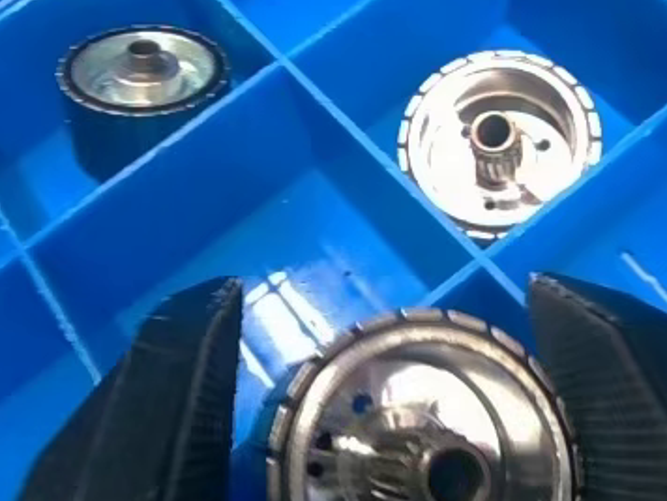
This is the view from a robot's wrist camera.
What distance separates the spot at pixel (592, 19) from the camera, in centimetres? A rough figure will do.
15
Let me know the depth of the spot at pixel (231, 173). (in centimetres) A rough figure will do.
14
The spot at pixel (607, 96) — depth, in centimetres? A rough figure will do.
16
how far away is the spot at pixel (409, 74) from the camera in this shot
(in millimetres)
160
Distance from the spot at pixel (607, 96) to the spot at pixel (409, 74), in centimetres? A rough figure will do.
4
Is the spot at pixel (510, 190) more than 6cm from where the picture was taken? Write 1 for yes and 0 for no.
1
